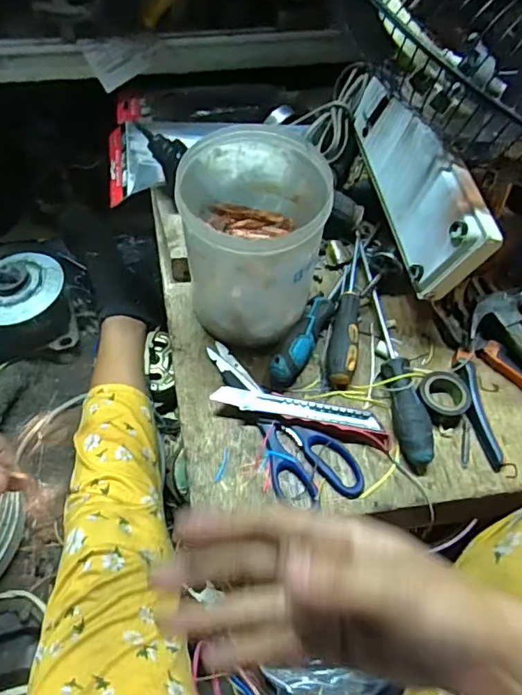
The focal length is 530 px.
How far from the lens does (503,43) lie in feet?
1.776

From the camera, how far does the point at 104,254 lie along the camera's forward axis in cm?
83.6

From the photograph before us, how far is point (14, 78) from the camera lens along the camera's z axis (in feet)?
2.335

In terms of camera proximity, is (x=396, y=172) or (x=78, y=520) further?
(x=396, y=172)

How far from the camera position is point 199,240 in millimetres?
480

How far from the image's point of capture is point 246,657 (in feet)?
0.839

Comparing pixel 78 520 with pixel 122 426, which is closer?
pixel 78 520

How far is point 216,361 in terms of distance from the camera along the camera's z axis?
1.873 feet

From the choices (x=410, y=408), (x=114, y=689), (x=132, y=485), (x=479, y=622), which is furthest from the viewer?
(x=132, y=485)

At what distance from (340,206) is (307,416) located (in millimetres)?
267

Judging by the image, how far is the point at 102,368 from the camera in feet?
2.557

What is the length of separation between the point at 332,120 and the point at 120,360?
43.3 cm

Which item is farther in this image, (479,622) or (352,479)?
(352,479)

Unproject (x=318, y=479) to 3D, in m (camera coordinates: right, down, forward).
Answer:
(0.055, 0.128, 0.513)

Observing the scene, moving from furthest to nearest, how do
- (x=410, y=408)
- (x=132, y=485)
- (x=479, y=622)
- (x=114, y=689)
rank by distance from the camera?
(x=132, y=485)
(x=410, y=408)
(x=114, y=689)
(x=479, y=622)

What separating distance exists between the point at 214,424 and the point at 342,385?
14.5cm

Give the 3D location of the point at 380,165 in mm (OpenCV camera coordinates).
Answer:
(138, -210, 643)

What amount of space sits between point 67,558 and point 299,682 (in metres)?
0.321

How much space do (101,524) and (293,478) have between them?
20.9cm

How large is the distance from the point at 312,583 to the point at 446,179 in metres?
0.446

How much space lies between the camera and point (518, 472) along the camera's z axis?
0.535 metres

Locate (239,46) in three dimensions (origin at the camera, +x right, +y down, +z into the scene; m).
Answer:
(-0.030, -0.399, 0.735)

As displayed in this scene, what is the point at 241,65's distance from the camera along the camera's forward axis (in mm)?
744
